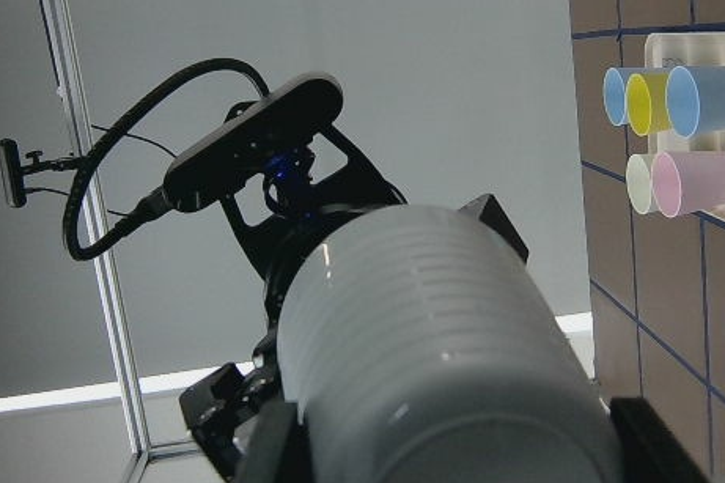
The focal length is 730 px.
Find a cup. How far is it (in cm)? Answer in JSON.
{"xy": [710, 99], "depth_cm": 73.8}
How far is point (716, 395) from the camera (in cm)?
96.8
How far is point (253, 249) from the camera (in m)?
0.322
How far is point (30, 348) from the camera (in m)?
2.461
